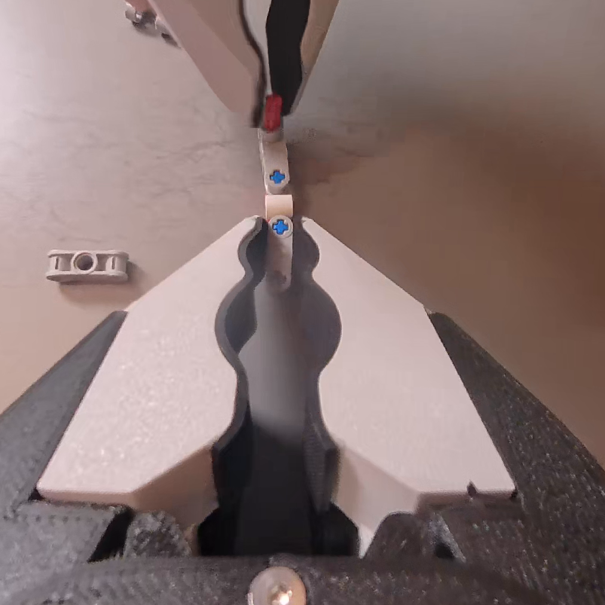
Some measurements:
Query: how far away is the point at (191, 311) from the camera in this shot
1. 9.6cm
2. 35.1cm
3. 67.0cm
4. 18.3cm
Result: 1
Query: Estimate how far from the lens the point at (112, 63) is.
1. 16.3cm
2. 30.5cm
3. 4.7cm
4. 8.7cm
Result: 1
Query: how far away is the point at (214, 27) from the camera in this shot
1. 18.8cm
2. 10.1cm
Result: 2
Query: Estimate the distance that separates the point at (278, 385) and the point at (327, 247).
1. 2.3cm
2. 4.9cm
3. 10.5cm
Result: 2
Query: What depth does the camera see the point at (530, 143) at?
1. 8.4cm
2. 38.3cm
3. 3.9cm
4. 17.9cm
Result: 4
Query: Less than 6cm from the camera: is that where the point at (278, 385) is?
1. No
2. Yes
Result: 1
